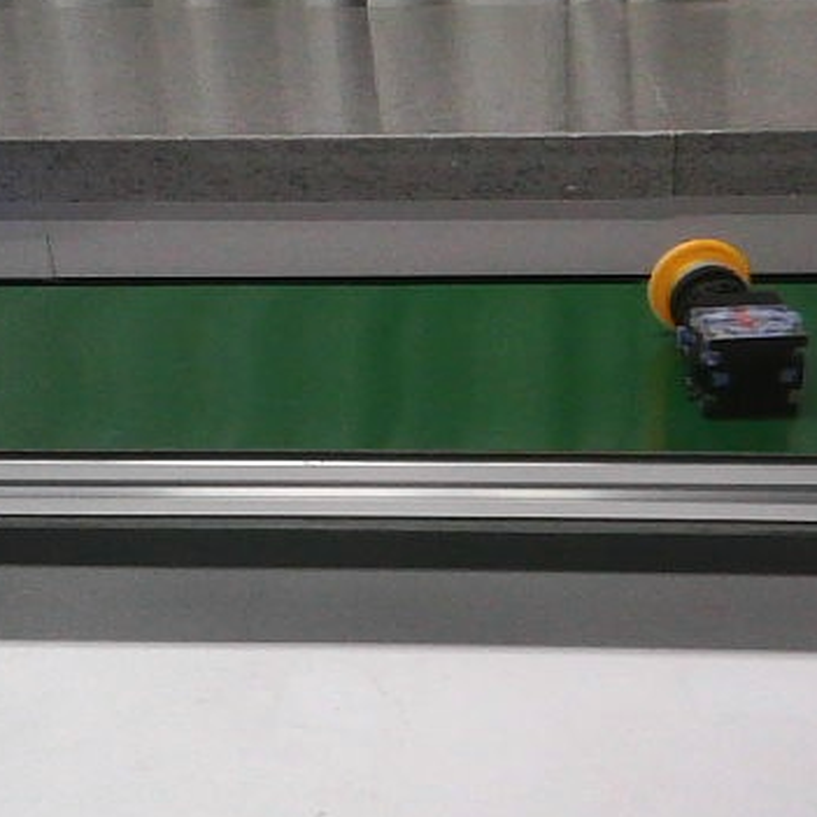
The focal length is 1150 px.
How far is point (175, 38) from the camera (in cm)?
132.0
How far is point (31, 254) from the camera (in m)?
0.71
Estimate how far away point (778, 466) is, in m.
0.35
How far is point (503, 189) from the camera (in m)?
0.67
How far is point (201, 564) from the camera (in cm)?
42.4
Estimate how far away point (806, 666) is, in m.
0.36
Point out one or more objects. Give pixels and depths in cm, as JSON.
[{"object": "grey cabinet front panel", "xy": [776, 245], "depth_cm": 68.0}]
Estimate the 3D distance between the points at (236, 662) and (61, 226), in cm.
41.4
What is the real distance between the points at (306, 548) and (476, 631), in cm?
8.3
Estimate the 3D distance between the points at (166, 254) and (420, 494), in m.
0.39
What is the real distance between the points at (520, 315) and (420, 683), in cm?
16.1
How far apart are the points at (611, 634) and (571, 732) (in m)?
0.05
